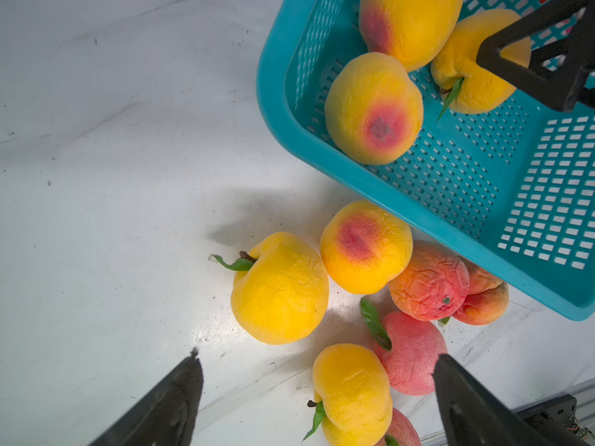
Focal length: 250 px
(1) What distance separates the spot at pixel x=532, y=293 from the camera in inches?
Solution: Approx. 7.6 in.
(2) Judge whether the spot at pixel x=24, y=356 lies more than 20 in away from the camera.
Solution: Nope.
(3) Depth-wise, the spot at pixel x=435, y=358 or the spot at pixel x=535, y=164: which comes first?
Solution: The spot at pixel x=435, y=358.
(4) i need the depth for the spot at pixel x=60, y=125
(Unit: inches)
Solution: Approx. 7.2 in.
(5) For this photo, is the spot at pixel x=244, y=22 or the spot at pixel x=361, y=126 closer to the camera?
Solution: The spot at pixel x=361, y=126.
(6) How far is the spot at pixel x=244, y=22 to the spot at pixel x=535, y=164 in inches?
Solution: Approx. 13.9 in.
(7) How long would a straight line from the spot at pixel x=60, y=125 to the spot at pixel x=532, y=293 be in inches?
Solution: Approx. 14.7 in.
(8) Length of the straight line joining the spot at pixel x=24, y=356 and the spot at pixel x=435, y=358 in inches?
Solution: Approx. 12.8 in.
